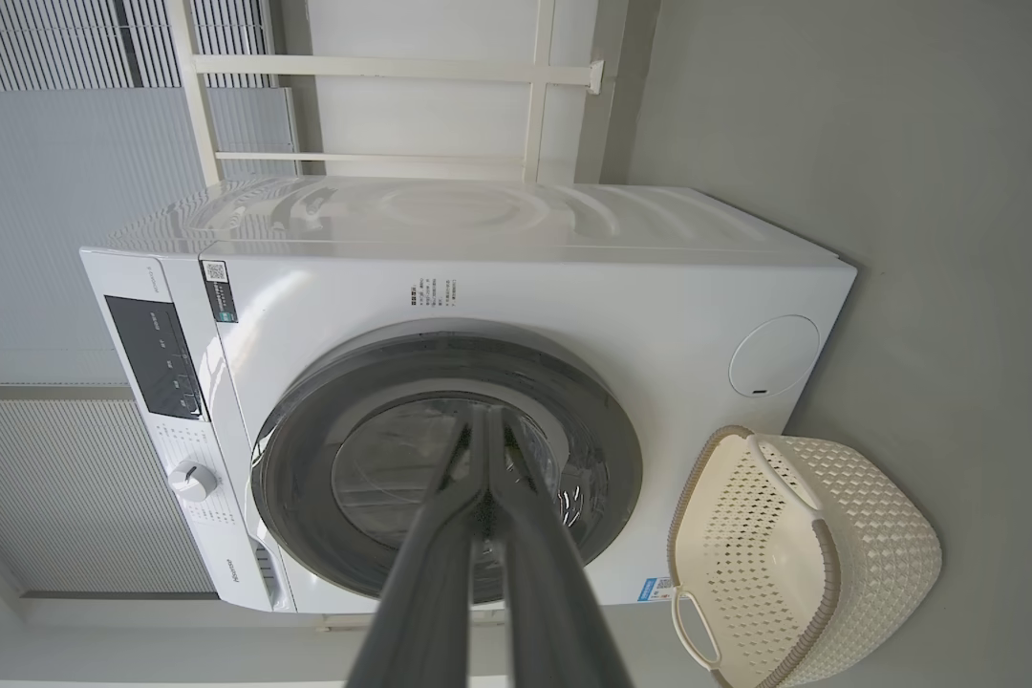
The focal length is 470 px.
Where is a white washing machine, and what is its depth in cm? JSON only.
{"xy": [332, 307], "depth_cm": 45.0}
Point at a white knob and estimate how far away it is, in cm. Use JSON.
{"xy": [191, 479], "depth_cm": 53.8}
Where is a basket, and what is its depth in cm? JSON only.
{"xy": [849, 579], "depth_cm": 34.0}
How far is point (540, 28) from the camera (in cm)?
99.2
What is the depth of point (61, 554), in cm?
160.6
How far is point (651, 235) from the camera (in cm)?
51.0
